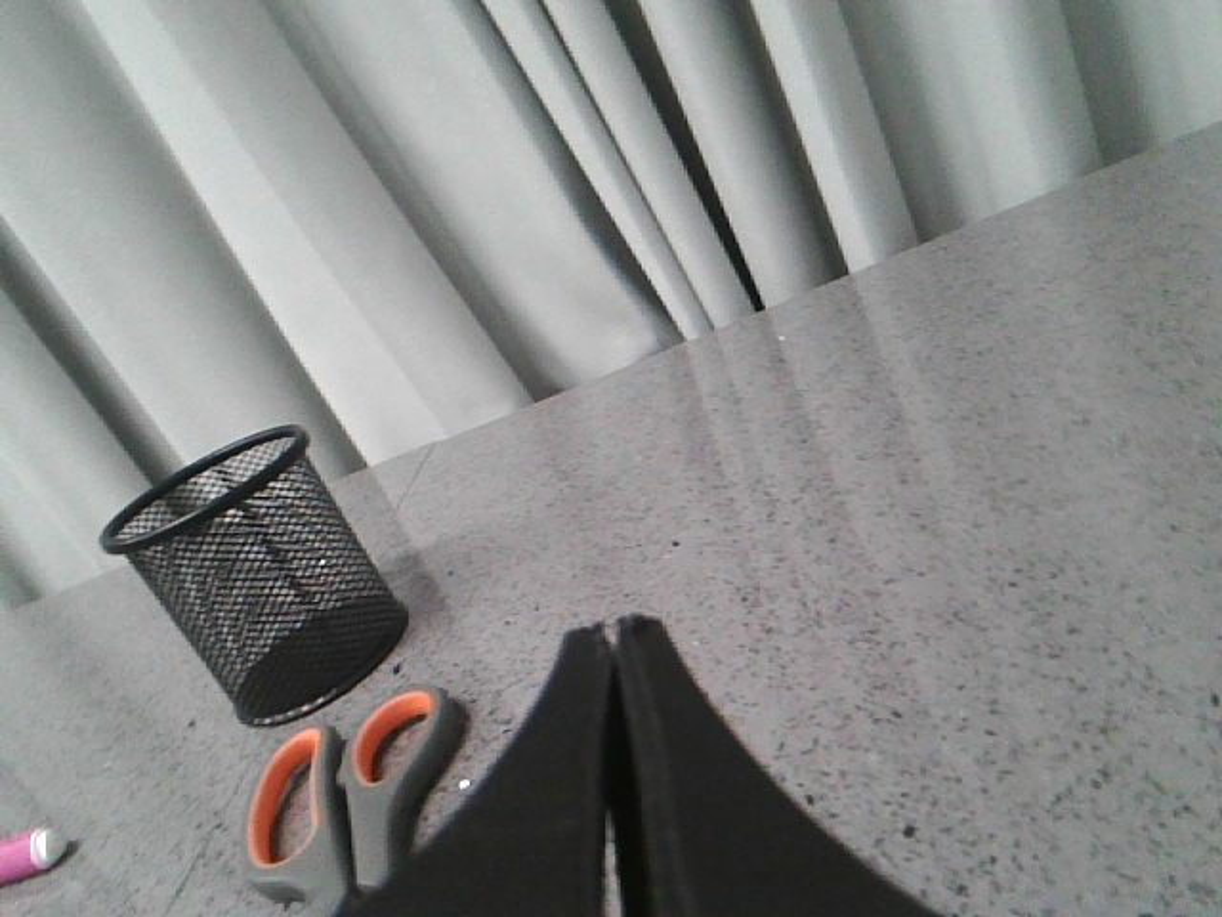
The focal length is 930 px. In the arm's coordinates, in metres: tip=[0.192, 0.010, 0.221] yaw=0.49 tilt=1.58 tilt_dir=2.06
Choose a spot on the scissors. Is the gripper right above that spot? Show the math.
Scissors: at (358, 841)
Going straight down, the gripper lands: below the image
Offset right in the image ≈ -0.133 m
Offset up in the image ≈ 0.124 m
Image right, in the arm's axes = (cos(yaw), sin(yaw)) = (cos(0.49), sin(0.49)) = (0.882, 0.471)
Image up, in the arm's axes = (-sin(yaw), cos(yaw)) = (-0.471, 0.882)
Move = offset right × image right + offset up × image up = -0.133 × (0.882, 0.471) + 0.124 × (-0.471, 0.882) = (-0.176, 0.047) m
New position = tip + move = (0.192, 0.010) + (-0.176, 0.047) = (0.016, 0.057) m
Length of the move = √((-0.176)² + 0.047²) = 0.182 m
Lined up (within 0.02 m)? 0.182 ≥ 0.02, so no
